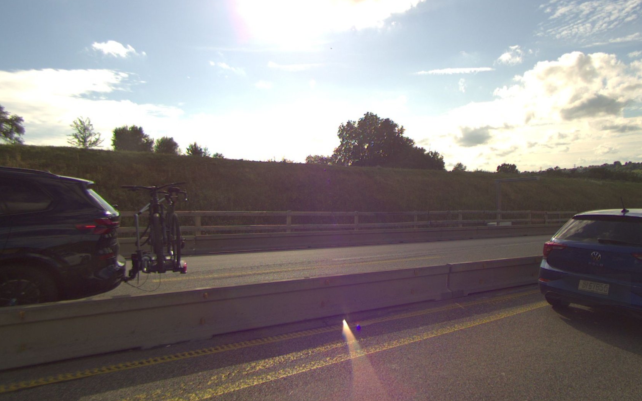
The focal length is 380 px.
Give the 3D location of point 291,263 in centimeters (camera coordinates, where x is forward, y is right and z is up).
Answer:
(862, -66, -139)

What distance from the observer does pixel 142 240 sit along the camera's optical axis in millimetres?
4642

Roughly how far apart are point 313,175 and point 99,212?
5310 cm

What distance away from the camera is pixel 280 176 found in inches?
2133

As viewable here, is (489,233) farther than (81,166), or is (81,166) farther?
(81,166)

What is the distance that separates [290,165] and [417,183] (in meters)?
24.0

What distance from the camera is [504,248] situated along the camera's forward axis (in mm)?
11750

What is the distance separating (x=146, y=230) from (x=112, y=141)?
194 feet

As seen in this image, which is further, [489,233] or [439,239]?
[489,233]

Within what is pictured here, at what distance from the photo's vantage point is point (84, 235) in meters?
4.36

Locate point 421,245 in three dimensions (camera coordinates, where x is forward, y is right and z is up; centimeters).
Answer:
(1254, 339, -144)

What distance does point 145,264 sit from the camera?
4.77 m

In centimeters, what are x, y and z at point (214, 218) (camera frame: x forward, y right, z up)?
(514, -143, -23)

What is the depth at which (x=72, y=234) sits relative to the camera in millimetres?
4244

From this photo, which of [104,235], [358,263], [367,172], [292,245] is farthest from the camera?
[367,172]

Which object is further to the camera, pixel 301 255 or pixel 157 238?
pixel 301 255

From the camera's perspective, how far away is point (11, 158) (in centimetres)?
3978

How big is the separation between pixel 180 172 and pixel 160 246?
4506 centimetres

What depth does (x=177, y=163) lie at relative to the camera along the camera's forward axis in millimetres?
48664

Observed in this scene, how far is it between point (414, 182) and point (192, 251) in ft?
216

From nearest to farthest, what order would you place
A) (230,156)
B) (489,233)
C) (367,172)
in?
(489,233) → (230,156) → (367,172)

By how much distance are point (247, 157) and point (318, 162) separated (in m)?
12.1

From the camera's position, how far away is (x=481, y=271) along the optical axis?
630 centimetres
